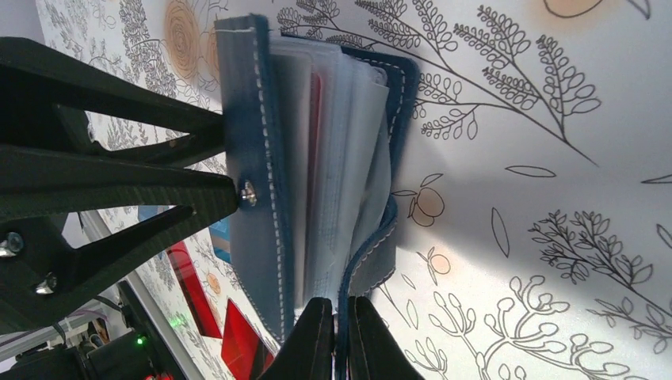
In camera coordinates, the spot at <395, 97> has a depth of 10.1 cm.
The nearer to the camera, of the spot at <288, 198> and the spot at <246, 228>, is the spot at <288, 198>.
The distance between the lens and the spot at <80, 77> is 12.0 cm.
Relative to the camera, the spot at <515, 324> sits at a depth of 9.6 cm.
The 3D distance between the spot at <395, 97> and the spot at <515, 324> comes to 7.4 cm.
